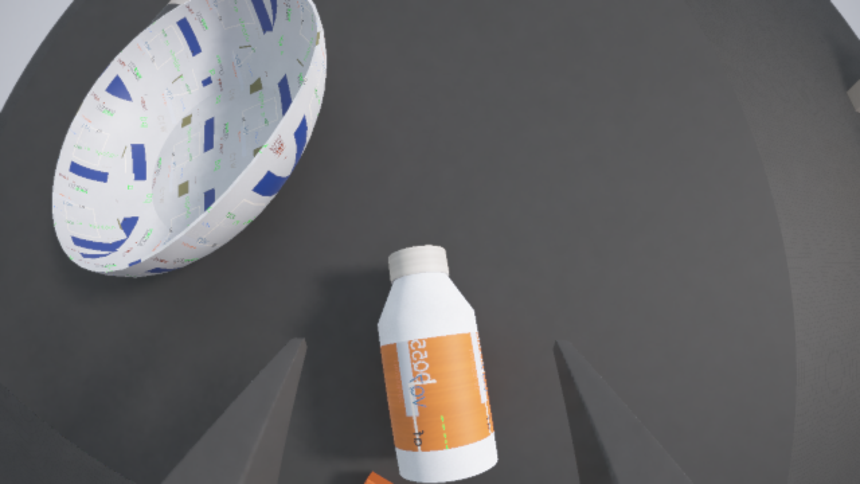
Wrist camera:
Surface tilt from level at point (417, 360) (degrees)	13°
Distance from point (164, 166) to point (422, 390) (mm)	275 mm
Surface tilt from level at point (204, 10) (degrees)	81°
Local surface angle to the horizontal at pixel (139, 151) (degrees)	44°
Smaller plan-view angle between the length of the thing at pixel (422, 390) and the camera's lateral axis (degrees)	82°
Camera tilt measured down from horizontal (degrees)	72°
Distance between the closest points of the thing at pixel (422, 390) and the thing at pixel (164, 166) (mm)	70 mm
